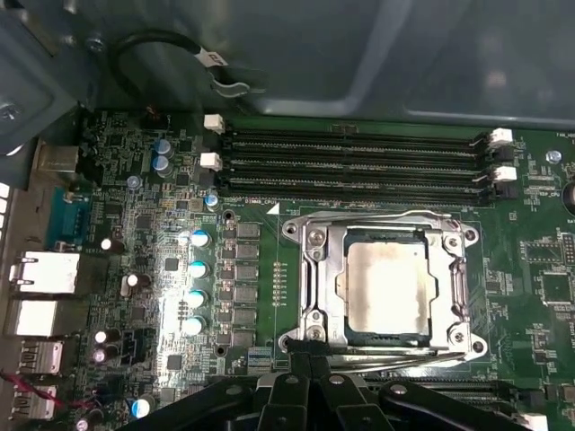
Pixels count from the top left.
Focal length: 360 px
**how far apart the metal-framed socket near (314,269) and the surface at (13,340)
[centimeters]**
About 13.3 cm.

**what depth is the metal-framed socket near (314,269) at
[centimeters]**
About 17.7 cm.

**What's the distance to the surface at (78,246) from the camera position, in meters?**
About 0.177 m.

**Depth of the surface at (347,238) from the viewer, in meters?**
About 0.180 m.

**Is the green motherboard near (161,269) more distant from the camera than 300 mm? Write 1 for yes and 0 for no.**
0

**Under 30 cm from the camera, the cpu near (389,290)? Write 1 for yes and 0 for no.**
1

